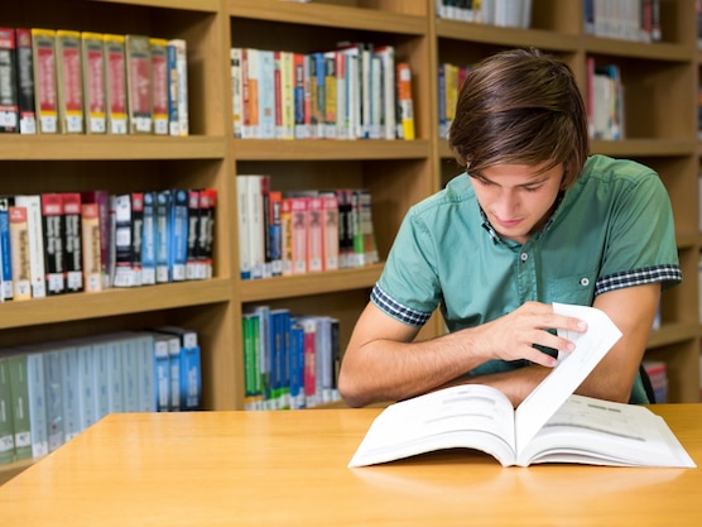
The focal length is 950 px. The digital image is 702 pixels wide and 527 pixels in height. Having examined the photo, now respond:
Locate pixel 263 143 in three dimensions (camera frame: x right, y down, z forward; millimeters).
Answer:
(-245, -334, 2664)

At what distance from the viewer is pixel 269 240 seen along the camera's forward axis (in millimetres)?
2738

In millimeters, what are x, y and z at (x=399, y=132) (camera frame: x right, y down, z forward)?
(155, -418, 3033)

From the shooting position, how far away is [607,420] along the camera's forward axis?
4.44ft

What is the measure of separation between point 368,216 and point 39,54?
114 centimetres

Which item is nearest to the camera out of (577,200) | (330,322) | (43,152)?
(577,200)

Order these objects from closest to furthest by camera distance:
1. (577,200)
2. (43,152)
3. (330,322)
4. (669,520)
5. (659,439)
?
(669,520)
(659,439)
(577,200)
(43,152)
(330,322)

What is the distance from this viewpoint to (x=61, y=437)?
94.6 inches

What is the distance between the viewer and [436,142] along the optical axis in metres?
3.07

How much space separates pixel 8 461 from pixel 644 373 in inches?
58.5

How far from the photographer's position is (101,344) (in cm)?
248

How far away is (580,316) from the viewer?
4.24 feet

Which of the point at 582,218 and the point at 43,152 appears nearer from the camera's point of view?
the point at 582,218

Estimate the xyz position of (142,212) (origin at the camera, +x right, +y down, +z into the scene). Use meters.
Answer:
(-0.54, -0.13, 2.46)

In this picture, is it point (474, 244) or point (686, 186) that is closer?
point (474, 244)

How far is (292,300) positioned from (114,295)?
34.3 inches

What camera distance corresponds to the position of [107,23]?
2.67 metres

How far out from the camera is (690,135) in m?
3.94

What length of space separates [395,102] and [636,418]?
1804 millimetres

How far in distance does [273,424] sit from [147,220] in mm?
1084

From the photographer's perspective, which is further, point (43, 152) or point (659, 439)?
point (43, 152)

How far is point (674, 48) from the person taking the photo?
382cm

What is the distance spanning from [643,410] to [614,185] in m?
0.47
